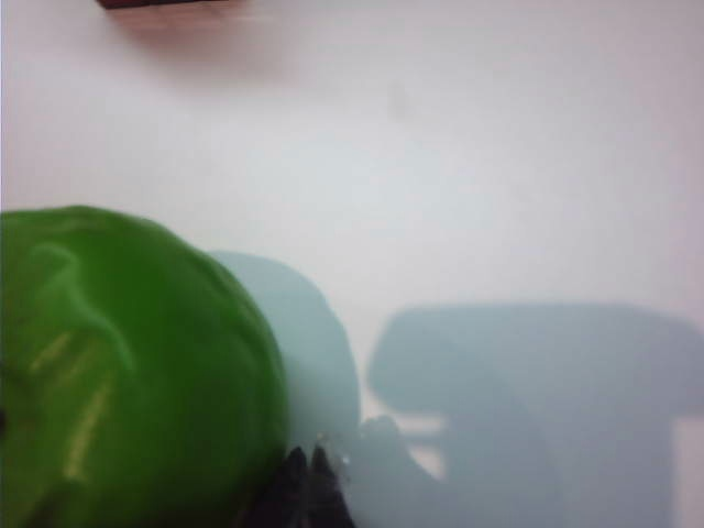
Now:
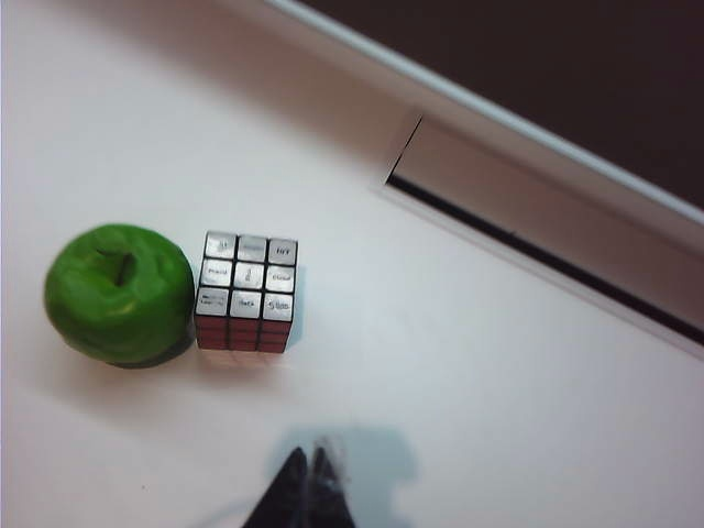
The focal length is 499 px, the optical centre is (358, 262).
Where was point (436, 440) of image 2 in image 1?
[601, 131]
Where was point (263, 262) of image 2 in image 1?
out of view
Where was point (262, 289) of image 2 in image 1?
out of view
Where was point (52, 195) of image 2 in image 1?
out of view
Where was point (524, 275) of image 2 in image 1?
out of view
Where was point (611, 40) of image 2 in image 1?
out of view
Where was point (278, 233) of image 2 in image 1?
out of view
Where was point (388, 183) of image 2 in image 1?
out of view
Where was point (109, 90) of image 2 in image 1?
out of view
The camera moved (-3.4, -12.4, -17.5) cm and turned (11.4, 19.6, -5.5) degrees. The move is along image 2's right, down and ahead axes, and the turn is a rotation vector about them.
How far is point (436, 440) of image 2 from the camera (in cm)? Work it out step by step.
Same point in image 1: (601, 131)
Lens distortion: small
With the camera's turn undone = (601, 131) rotated by (-11.4, -19.6, 5.5) degrees = (415, 254)
Disparity in y = 254 - 440 = -186 px
Pixels from centre = 254 - 262 = -8 px
Depth = (focal length · move down - pixels from centre · move ahead) / disparity = (499 · (-12.4) - (-8) · (-17.5)) / (-186) = (-6187.6 - 140) / (-186) = -6327.6 / (-186) = 34.0 cm
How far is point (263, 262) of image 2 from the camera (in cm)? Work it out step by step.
Same point in image 1: out of view, so can't triangulate
Depth by eye ≈ 31.0 cm
